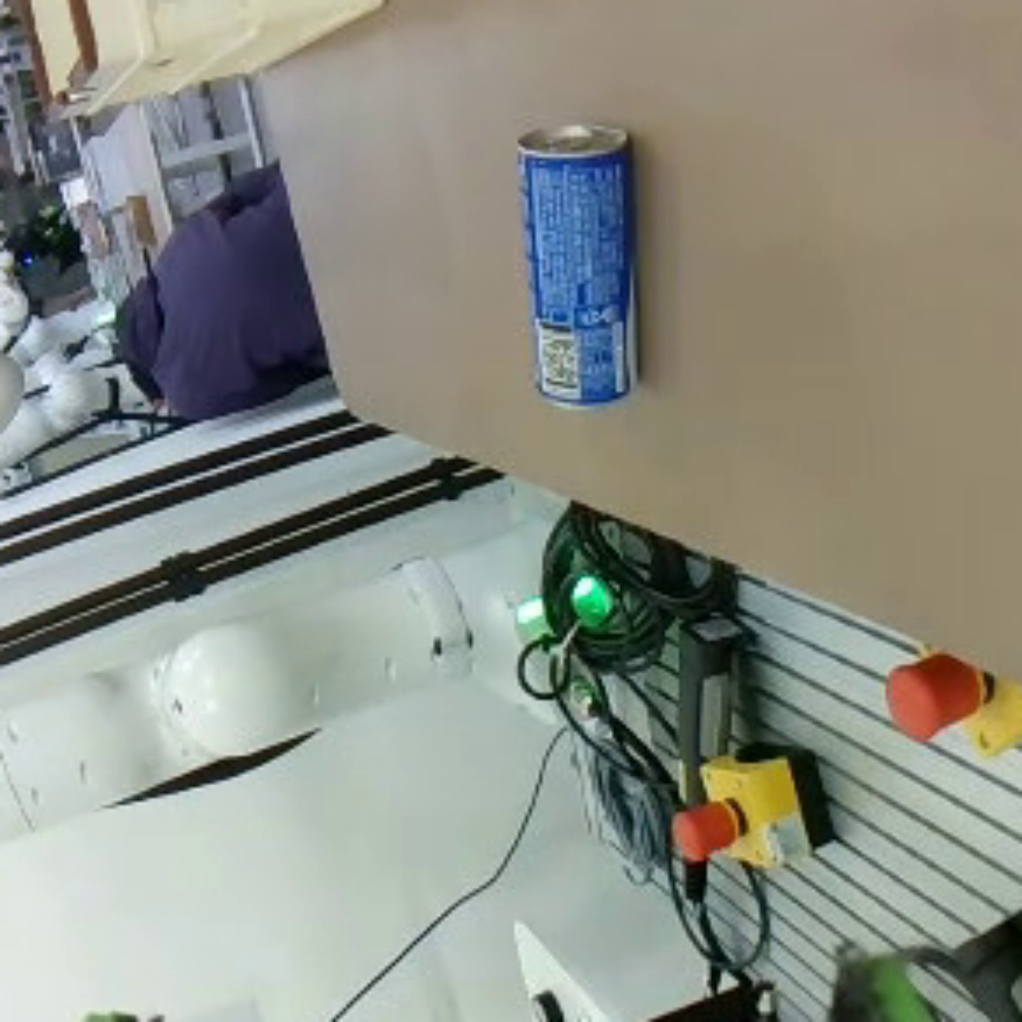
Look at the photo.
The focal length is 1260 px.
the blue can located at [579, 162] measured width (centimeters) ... 5
